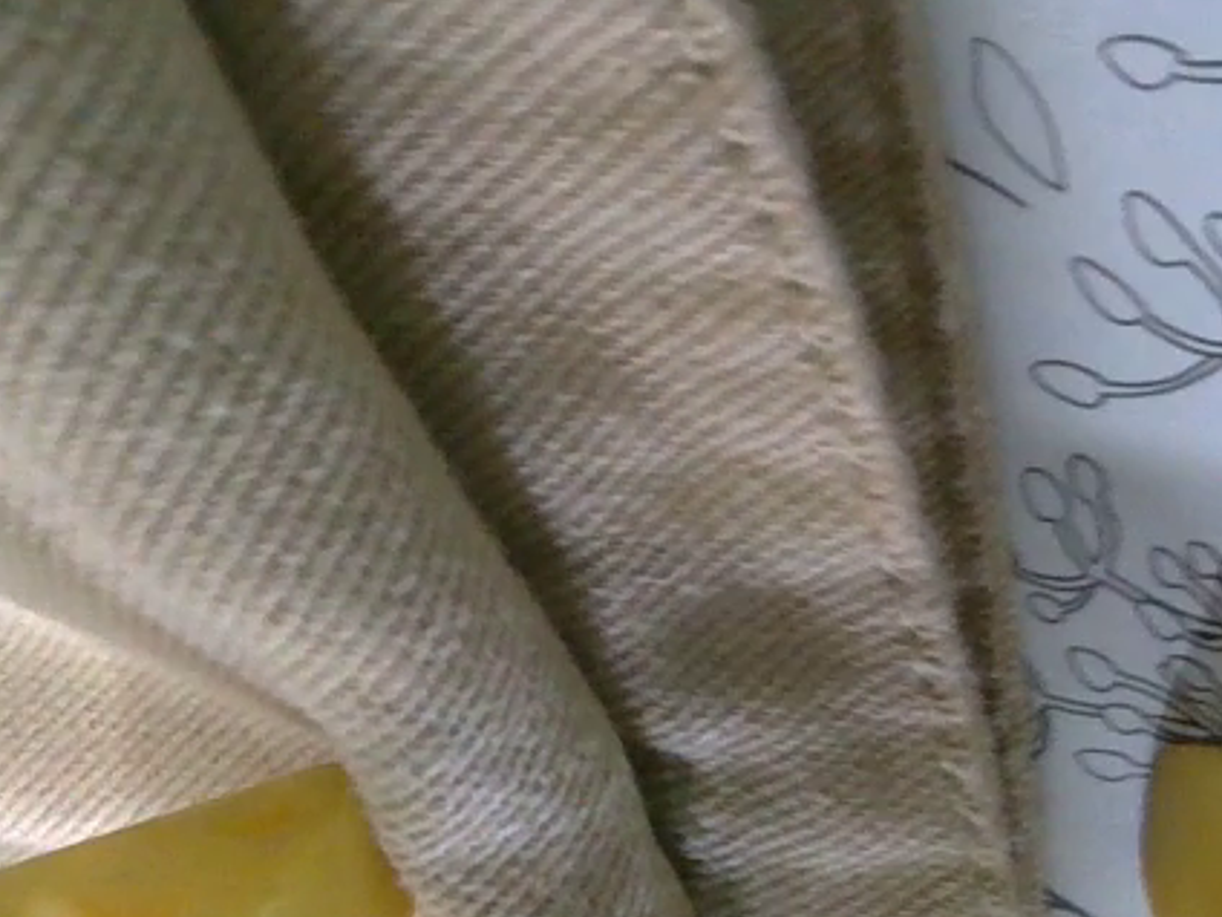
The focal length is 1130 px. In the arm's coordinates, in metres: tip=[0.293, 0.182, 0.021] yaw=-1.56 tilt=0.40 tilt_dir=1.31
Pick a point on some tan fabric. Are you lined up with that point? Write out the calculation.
Tan fabric: at (387, 361)
Going straight down, the gripper lands at: (783, 811)
Error right in the picture ≈ -0.026 m
Error up in the picture ≈ 0.039 m
Picture right, in the arm's axes = (cos(yaw), sin(yaw)) = (cos(-1.56), sin(-1.56)) = (0.011, -1.000)
Picture up, in the arm's axes = (-sin(yaw), cos(yaw)) = (1.000, 0.011)
Move = error right × picture right + error up × picture up = -0.026 × (0.011, -1.000) + 0.039 × (1.000, 0.011) = (0.039, 0.026) m
New position = tip + move = (0.293, 0.182) + (0.039, 0.026) = (0.332, 0.208) m
Length of the move = √(0.039² + 0.026²) = 0.047 m
Lined up (within 0.02 m)? 0.047 ≥ 0.02, so no
